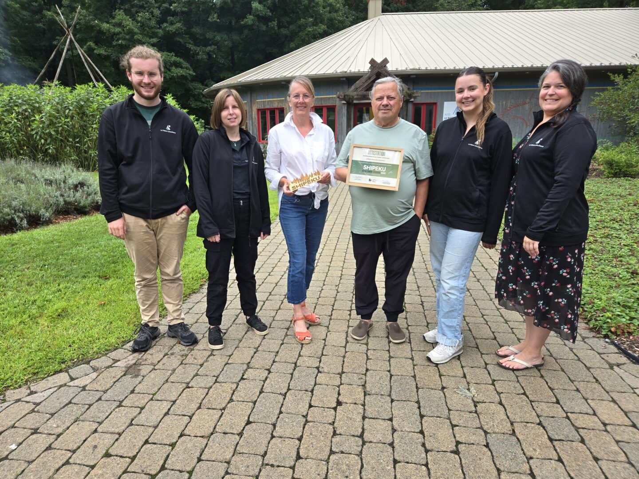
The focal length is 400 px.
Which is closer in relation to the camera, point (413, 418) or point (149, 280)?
point (413, 418)

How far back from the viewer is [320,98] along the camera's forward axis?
17344 millimetres

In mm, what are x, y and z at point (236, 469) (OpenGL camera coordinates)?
(-485, -1348, -2348)

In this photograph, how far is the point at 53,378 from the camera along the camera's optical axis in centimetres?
324

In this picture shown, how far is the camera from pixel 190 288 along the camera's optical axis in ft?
16.7

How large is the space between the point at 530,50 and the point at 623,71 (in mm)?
3487

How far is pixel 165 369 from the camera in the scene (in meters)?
3.35

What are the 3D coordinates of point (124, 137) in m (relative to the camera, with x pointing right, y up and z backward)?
(-1.57, 0.83, -3.24)

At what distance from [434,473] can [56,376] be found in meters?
2.98

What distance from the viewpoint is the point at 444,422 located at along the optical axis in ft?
8.91

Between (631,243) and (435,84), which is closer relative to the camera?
(631,243)

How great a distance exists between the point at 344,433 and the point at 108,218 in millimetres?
2485

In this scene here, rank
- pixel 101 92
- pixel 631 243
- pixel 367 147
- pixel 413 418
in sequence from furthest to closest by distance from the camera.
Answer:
pixel 101 92 → pixel 631 243 → pixel 367 147 → pixel 413 418

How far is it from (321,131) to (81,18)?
3354cm

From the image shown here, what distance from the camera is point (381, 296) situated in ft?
16.1

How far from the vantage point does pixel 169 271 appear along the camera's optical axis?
368cm

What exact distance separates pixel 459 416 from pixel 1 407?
3270 millimetres

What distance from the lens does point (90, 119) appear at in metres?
10.8

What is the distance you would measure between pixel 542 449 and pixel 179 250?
315 centimetres

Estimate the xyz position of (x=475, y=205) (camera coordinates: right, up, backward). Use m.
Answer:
(1.23, 0.27, -3.15)

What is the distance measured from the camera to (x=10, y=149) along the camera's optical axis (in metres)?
9.77

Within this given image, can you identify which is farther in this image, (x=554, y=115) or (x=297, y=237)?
(x=297, y=237)

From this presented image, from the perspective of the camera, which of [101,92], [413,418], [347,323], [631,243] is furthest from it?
[101,92]
